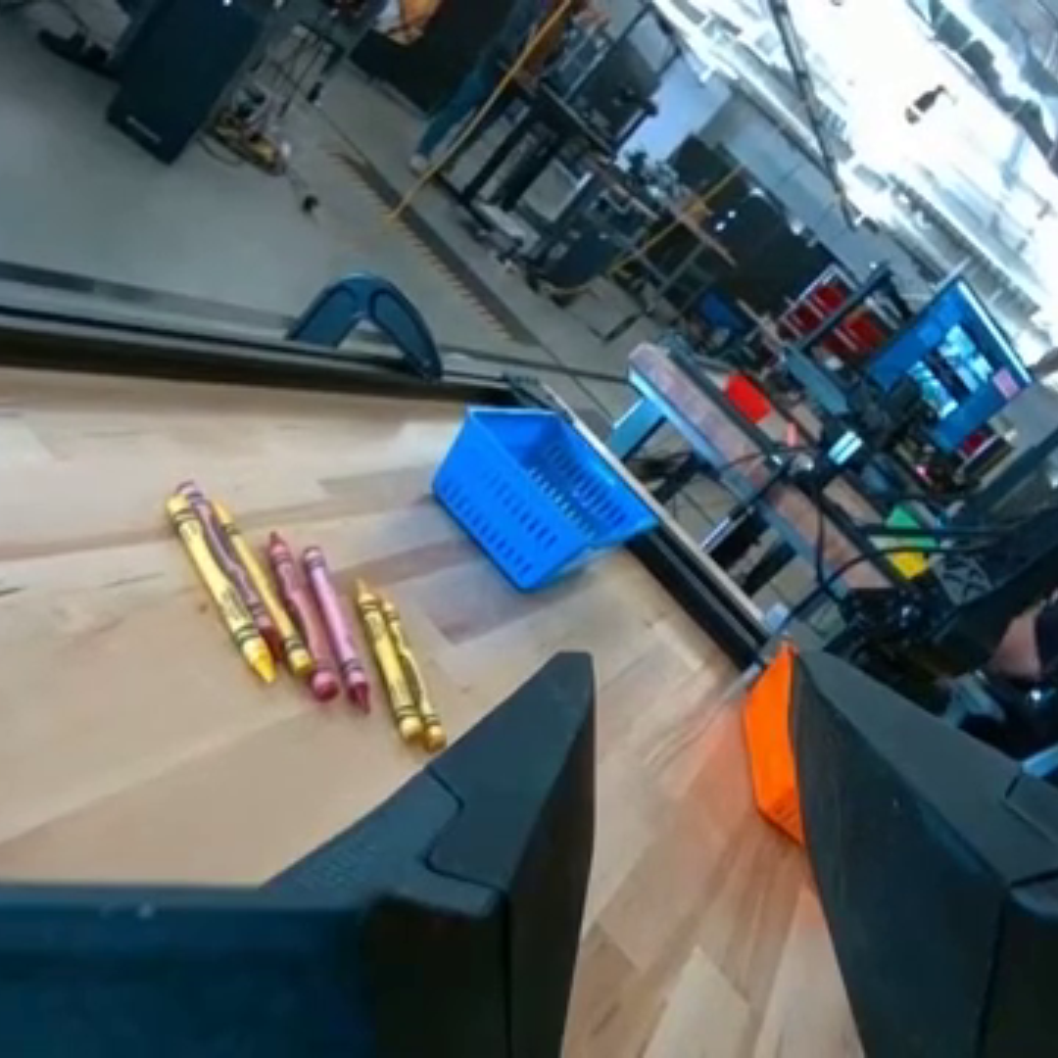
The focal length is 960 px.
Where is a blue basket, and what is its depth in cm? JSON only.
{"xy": [530, 489], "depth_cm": 54.7}
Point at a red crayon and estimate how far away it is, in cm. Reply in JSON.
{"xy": [295, 592], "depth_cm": 39.6}
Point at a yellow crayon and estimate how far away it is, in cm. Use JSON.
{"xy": [183, 515], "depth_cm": 37.9}
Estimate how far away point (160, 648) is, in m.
0.326
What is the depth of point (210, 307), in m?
2.570
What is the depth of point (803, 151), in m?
4.282
